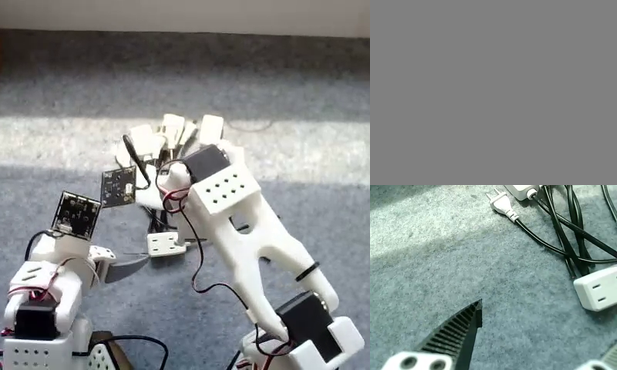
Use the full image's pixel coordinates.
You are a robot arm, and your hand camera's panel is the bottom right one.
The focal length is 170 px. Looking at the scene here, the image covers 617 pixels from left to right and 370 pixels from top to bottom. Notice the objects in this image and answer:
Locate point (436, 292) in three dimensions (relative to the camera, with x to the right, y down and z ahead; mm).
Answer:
(-63, 16, 192)

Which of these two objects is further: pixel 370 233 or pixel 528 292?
pixel 370 233

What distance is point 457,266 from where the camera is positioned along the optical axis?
197 millimetres

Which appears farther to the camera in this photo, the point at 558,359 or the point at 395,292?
the point at 395,292

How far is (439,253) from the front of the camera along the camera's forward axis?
0.683ft

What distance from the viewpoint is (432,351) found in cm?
8.1

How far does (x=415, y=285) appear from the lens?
201mm

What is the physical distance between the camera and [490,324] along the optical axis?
170 mm

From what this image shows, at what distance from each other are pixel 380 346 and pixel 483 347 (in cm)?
11.4

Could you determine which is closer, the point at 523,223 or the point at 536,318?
the point at 536,318

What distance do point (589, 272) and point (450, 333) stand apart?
0.458 feet

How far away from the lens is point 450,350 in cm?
8.3

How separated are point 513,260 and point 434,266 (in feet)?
0.303

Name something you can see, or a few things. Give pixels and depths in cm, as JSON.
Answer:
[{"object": "loose plug", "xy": [501, 205], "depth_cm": 20.0}, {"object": "carpet", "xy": [428, 254], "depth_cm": 21.2}]

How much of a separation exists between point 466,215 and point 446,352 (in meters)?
0.179

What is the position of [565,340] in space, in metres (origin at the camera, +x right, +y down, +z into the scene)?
(0.063, 0.055, 0.153)

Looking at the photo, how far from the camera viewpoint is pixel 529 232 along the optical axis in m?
0.188

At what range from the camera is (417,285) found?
0.201 meters
